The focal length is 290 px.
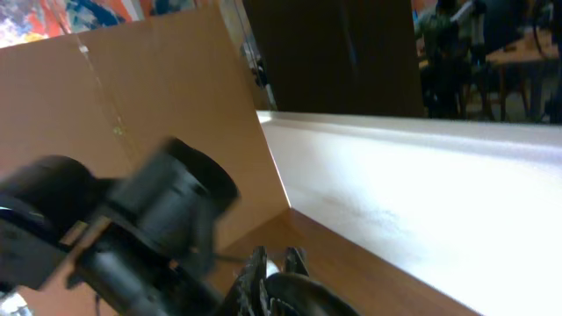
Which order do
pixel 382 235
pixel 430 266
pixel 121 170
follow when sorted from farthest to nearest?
pixel 121 170 > pixel 382 235 > pixel 430 266

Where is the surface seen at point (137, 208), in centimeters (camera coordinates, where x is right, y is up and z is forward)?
(-9.4, -3.4, 18.8)

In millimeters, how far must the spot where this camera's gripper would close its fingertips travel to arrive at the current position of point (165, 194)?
119

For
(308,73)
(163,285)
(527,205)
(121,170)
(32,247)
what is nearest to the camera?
(32,247)

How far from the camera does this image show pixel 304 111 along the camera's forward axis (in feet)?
3.637

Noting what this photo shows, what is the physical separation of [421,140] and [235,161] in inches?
25.30

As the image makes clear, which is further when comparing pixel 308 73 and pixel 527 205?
pixel 308 73

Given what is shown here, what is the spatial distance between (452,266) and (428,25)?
7.949 ft

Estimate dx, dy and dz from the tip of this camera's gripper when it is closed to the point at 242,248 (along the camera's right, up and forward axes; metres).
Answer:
(-0.123, -0.281, 0.887)

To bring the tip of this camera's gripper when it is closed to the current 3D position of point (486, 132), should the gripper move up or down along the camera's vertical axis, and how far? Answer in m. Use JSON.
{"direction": "up", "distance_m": 0.072}

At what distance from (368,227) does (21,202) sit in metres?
0.731

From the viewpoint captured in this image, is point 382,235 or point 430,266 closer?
point 430,266

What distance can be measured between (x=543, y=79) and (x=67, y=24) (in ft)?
10.664

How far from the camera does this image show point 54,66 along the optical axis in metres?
0.695

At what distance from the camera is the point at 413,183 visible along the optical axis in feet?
1.849

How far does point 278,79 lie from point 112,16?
5.151 ft

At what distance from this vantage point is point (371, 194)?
2.259ft

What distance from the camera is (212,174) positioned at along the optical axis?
21.3 cm

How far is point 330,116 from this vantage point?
2.527 ft

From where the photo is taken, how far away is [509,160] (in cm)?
39.6

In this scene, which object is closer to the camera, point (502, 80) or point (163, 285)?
point (163, 285)

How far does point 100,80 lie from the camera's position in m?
0.751

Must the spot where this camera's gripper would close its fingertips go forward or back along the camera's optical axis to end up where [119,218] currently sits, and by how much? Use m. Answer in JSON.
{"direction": "forward", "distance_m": 0.093}

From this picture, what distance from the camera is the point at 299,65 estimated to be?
1061 mm

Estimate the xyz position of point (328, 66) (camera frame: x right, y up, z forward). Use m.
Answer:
(0.200, 0.361, 1.131)

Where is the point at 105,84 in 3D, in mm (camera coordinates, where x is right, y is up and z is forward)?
(-464, 195, 760)
